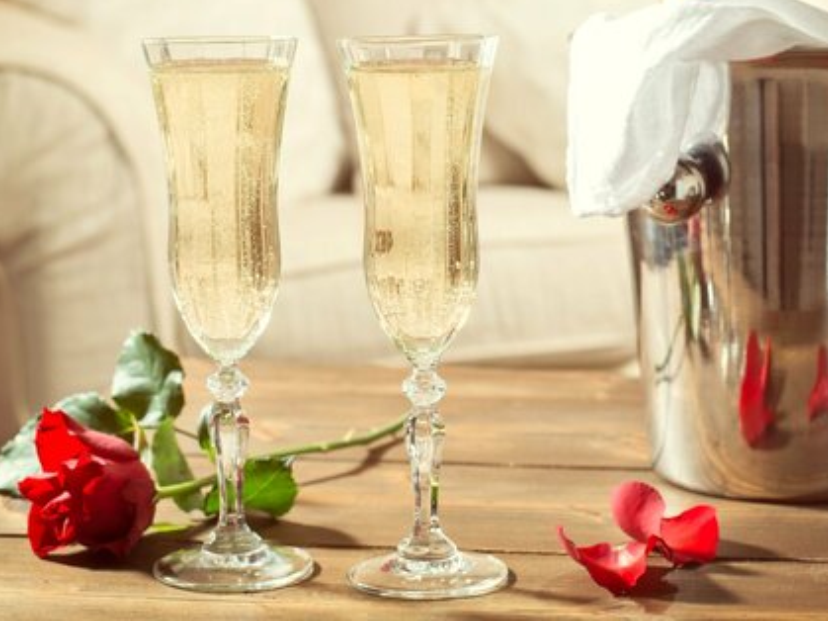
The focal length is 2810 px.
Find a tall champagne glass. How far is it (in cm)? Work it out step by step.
Position in the image: (423, 266)
Opposite edges: (415, 36), (427, 598)
Span in pixels = √((427 - 415)² + (598 - 36)²) = 562 px
Physical span ≈ 23.3 cm
Distance = focal length · physical span / span in pixels = 2810 · 23.3 / 562 = 116.5 cm
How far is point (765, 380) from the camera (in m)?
1.278
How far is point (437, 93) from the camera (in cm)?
116.0
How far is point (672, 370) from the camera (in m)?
1.308
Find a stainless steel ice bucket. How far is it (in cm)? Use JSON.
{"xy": [815, 273], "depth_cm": 126.4}
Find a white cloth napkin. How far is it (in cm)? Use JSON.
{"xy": [686, 76], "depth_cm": 123.0}
